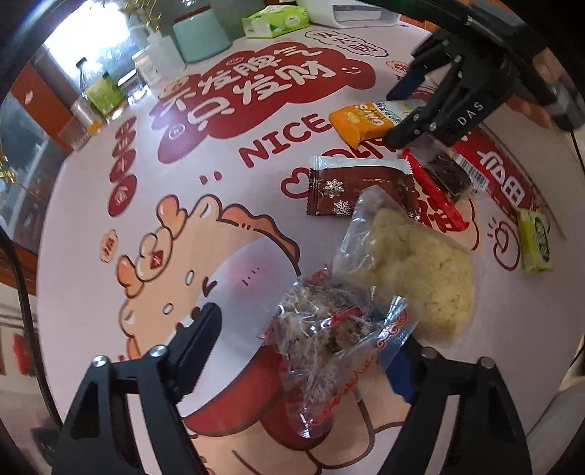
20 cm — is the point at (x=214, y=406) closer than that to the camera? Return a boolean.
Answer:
True
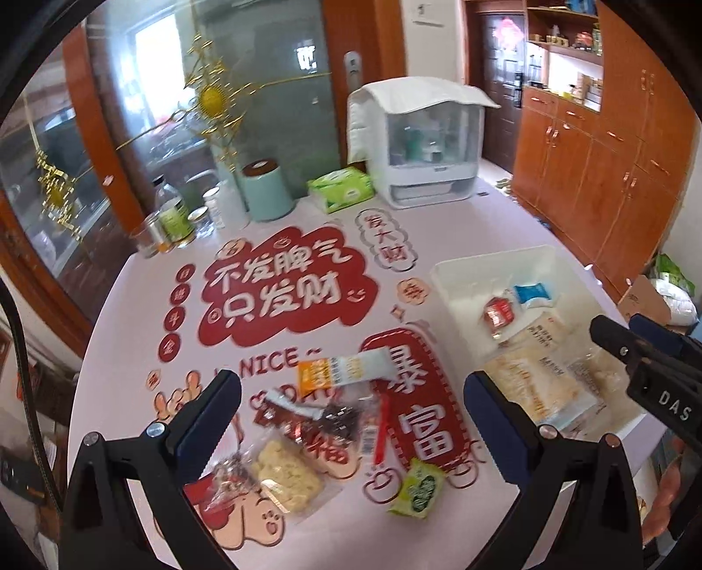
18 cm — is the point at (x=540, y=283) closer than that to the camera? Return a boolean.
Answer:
False
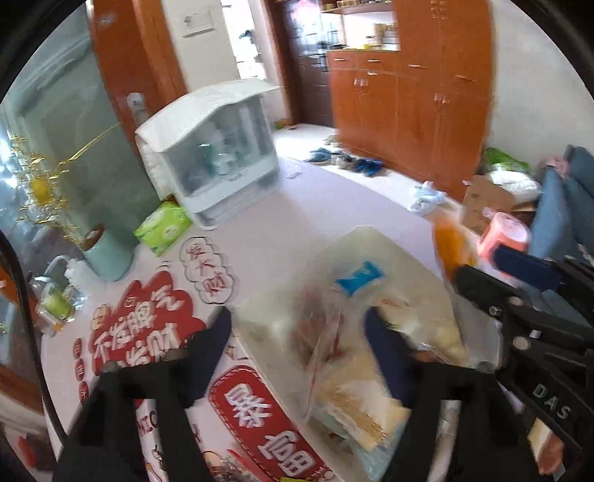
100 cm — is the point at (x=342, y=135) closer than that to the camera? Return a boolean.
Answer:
False
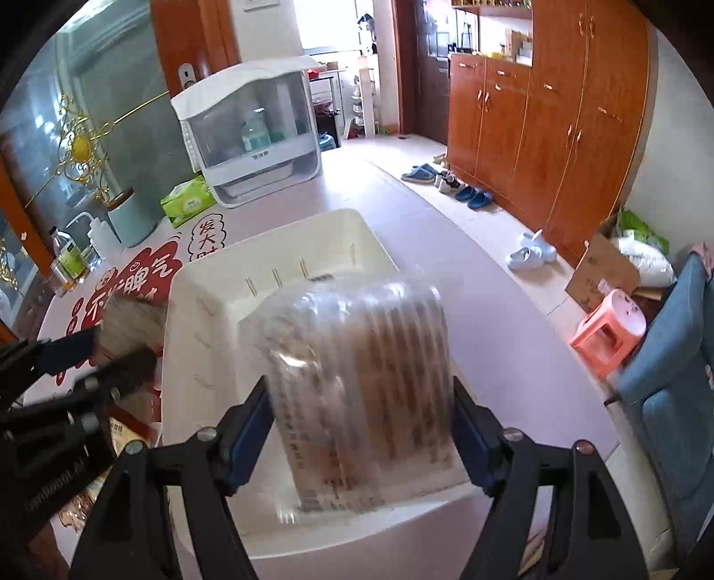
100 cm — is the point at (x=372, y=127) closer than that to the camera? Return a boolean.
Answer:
False
